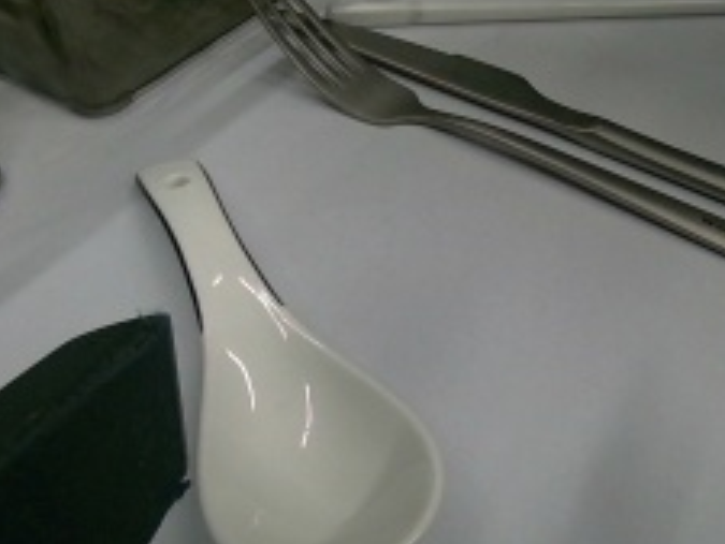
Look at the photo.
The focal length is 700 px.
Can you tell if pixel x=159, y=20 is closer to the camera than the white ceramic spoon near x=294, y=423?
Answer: No
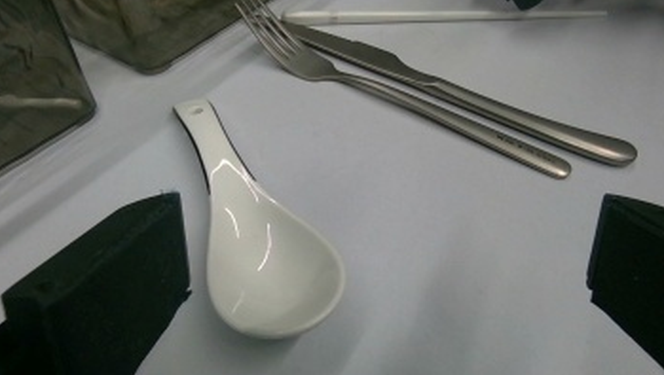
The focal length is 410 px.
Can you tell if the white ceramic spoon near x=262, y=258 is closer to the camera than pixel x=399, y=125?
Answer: Yes
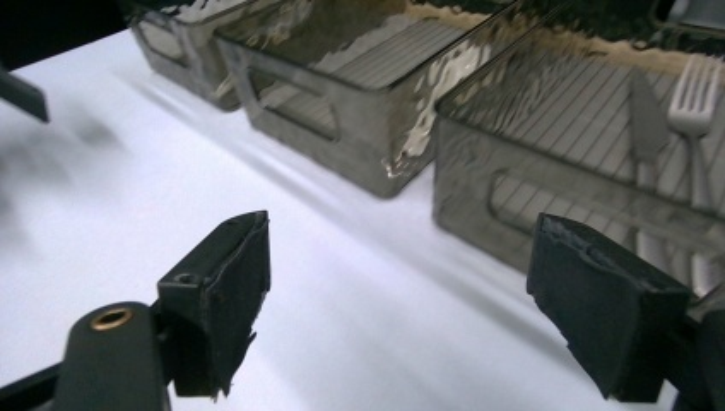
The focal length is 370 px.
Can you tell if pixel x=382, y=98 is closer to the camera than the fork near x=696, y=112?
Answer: Yes
